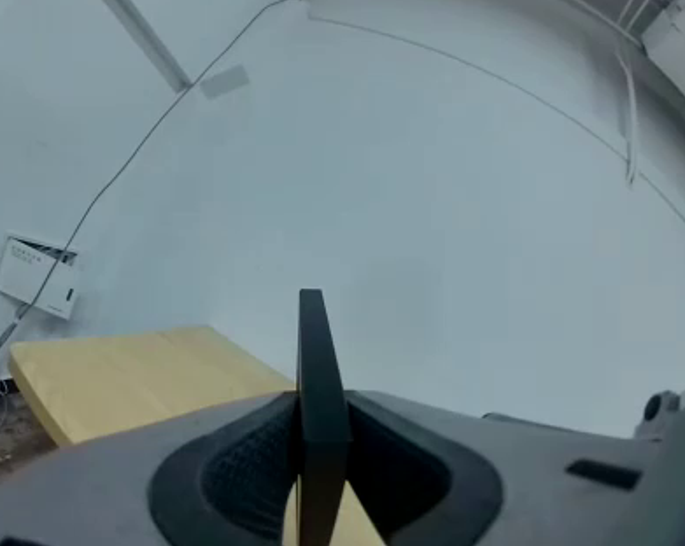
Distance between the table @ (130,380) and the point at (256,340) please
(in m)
0.446
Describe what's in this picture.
A wrist camera looks past a gripper with black inner pads toward a plain pale wall with cables and a white panel, with a light wooden surface at the lower left.
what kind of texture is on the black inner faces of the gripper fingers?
They have a fine grid-like, ribbed texture.
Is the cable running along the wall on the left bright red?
No, that cable is dark, not bright red.
